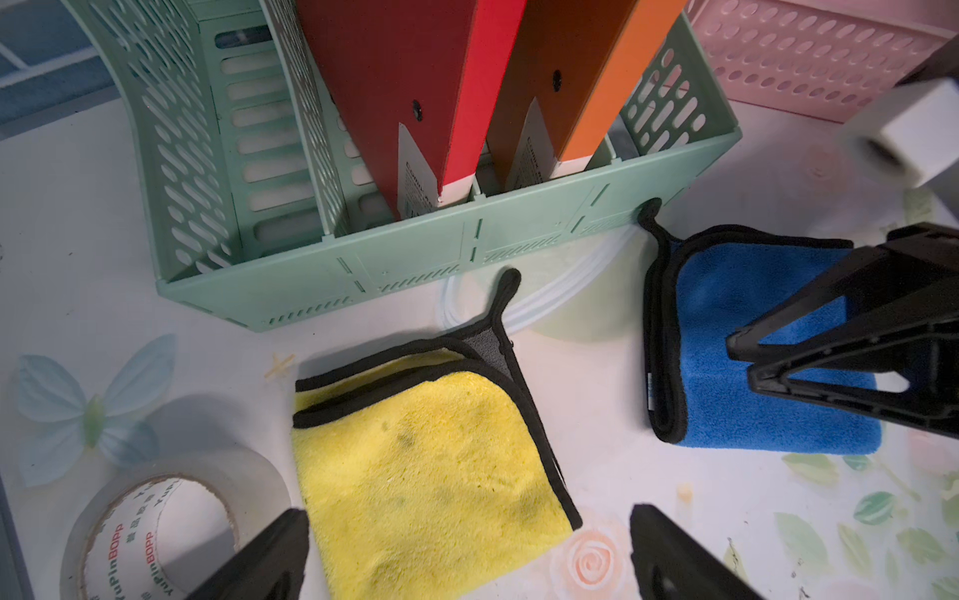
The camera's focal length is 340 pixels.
To aim directly at the tape roll at column 103, row 525, the end effector must shift, in its own camera frame, down.
The arm's lateral step to align the jaws with the tape roll at column 103, row 525 is 196 mm to the left.
From the hand's current position, the yellow dishcloth at column 425, row 468 is to the left.
Only counting the approach direction, the tape roll at column 103, row 525 is forward of the fingertip plane by 49 mm.
For the fingertips to be even with the yellow dishcloth at column 425, row 468, the arm must advance 86 mm.
